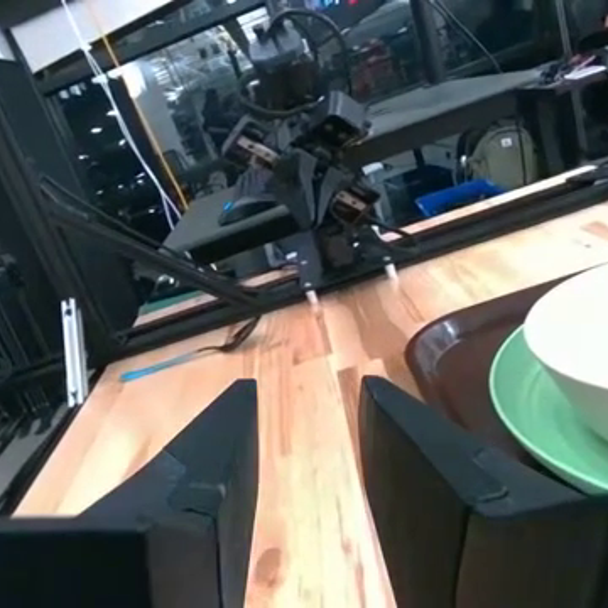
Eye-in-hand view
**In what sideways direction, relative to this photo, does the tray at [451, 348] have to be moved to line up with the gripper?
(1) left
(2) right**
(1) left

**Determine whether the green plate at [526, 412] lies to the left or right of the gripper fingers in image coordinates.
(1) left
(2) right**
(2) right

